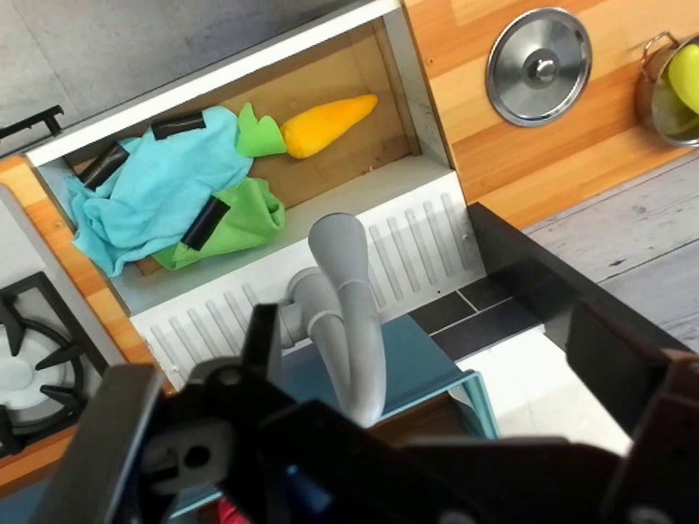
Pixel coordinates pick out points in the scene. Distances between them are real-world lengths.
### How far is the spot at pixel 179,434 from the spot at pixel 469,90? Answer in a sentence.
The distance of the spot at pixel 179,434 from the spot at pixel 469,90 is about 43.4 centimeters.

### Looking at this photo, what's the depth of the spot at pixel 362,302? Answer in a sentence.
From where the picture was taken, the spot at pixel 362,302 is about 29.8 centimeters away.

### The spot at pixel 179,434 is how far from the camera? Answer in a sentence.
From the viewpoint of this photo, the spot at pixel 179,434 is 9.8 centimeters away.

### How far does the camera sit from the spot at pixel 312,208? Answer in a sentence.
The z-distance from the camera to the spot at pixel 312,208 is 55.9 centimeters.

